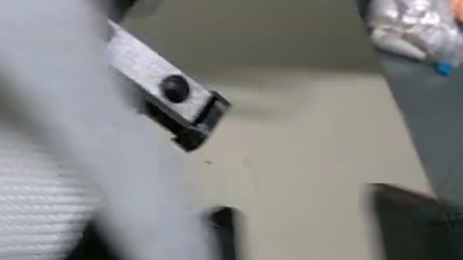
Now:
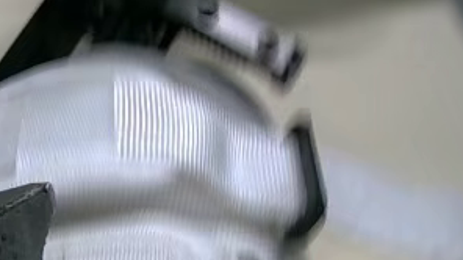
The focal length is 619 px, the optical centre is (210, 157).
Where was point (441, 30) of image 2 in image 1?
[370, 107]
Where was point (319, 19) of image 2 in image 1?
[235, 71]
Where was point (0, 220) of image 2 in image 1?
on the gripper
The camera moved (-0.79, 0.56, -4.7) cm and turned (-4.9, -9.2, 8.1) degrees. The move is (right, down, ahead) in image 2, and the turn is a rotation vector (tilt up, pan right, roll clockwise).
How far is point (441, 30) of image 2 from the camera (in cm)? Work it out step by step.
In image 1: (370, 107)
Lens distortion: small
With the camera's turn undone = (370, 107) rotated by (4.9, 9.2, -8.1) degrees = (471, 18)
Disparity in x = 471 - 441 = 30 px
Pixels from centre = 471 - 210 = 261 px
Depth = (focal length · move right - pixels from centre · move ahead) / disparity = (619 · (-0.79) - 261 · (-4.7)) / 30 = (-489.01 - (-1226.7)) / 30 = 737.69 / 30 = 24.6 cm
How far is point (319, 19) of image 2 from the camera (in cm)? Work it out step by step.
In image 1: (235, 71)
Lens distortion: small
With the camera's turn undone = (235, 71) rotated by (4.9, 9.2, -8.1) degrees = (320, 4)
Disparity in y = 4 - 19 = -15 px
Pixels from centre = 4 - 157 = -153 px
Depth = (focal length · move down - pixels from centre · move ahead) / disparity = (619 · 0.56 - (-153) · (-4.7)) / (-15) = (346.64 - 719.1) / (-15) = -372.46 / (-15) = 24.8 cm
